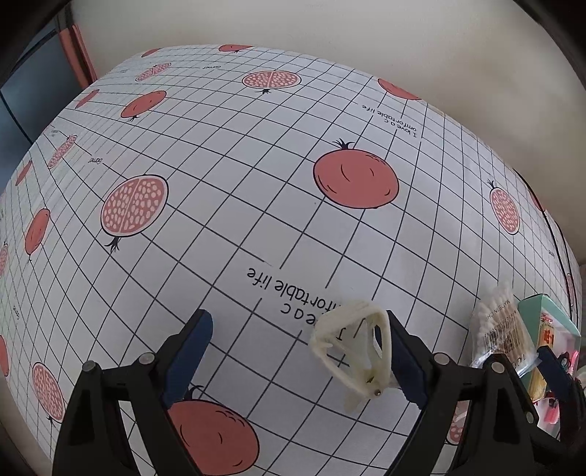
Prompt: what is distance of the spot at (310, 386) to the camera
(in centimetres) Roughly is fine.
Response: 11

Prompt: Range to the spot at (302, 207)? (in centimetres) Roughly is fine.
Response: 15

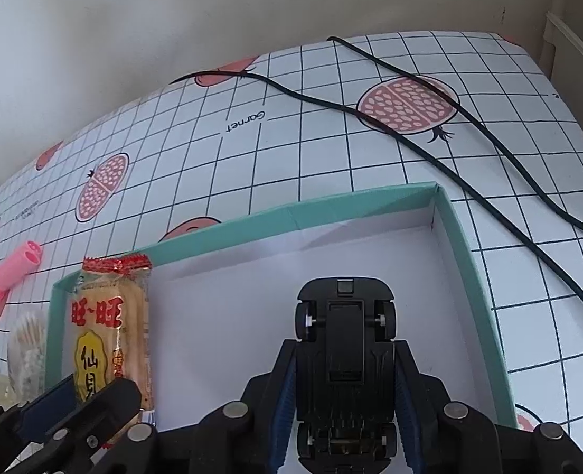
Prompt: what is distance of the spot at (285, 51) to the camera
(in centimetres) Roughly is fine.
Response: 26

Prompt: Range to the spot at (366, 369)? (in centimetres) Roughly is fine.
Response: 10

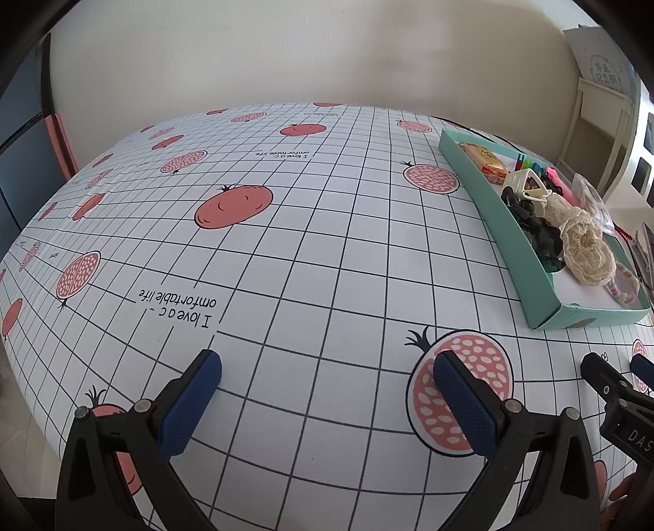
Prompt: what is distance of the spot at (348, 72) to the camera
(in centimetres) Roughly is fine.
Response: 45

Prompt: Range to the spot at (352, 491)? (in centimetres) Roughly is fine.
Response: 8

